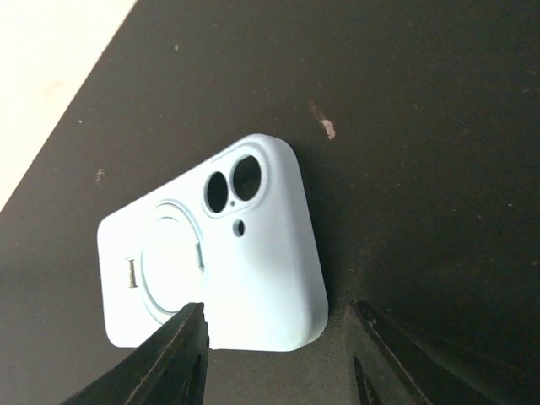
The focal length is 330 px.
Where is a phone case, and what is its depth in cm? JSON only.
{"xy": [222, 246], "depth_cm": 12.3}
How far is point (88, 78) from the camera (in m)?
0.25
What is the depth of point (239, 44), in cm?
14.3
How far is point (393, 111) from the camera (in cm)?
9.9
